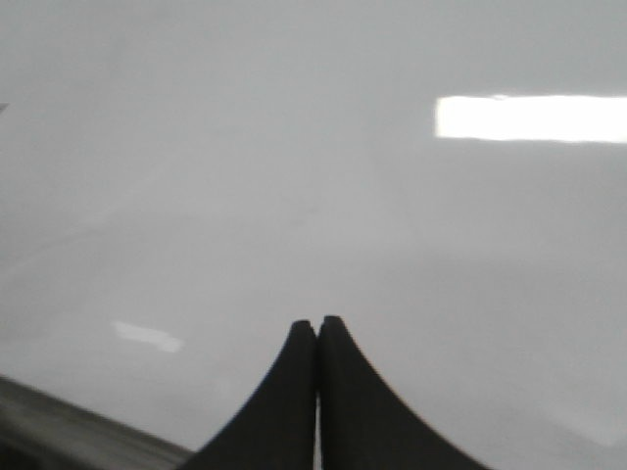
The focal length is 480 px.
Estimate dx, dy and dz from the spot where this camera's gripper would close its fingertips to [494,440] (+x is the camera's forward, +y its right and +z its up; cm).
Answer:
(5.2, 6.1, -4.4)

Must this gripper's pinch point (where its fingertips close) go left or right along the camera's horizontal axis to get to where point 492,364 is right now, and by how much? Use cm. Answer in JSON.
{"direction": "right", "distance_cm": 6.2}

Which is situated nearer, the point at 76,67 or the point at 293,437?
the point at 293,437

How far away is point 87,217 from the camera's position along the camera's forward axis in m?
0.252

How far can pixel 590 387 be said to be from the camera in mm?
163

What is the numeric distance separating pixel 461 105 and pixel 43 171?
226 millimetres

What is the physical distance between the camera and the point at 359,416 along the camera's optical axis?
0.073 metres

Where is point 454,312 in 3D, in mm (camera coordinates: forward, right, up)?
(183, 52, -33)

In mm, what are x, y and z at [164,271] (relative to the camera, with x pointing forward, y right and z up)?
(229, -73, -22)

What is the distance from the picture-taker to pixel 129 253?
0.238 meters

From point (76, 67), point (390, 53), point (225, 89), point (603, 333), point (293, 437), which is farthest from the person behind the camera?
point (76, 67)

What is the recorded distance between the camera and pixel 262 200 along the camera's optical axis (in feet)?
0.730

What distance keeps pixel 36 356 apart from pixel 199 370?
0.090 meters

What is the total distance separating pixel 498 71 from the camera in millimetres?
203

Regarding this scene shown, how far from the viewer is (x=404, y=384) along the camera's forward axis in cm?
18.2

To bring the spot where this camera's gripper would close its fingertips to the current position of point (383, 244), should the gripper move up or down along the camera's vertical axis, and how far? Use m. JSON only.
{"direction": "up", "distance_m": 0.024}

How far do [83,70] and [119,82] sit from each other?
0.030m

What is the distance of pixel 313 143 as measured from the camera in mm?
222

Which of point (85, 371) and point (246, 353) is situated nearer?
point (246, 353)

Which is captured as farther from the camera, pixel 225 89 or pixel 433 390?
pixel 225 89

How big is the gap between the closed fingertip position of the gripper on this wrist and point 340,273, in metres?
0.085

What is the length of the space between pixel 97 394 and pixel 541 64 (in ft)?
0.786

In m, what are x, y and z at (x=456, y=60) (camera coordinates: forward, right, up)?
(0.210, 0.060, 0.072)

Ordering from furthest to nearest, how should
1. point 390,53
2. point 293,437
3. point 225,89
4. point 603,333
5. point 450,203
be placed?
1. point 225,89
2. point 390,53
3. point 450,203
4. point 603,333
5. point 293,437

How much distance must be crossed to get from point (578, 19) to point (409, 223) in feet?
0.356

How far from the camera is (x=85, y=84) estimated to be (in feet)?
0.916

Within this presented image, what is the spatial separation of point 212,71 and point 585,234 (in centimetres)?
19.0
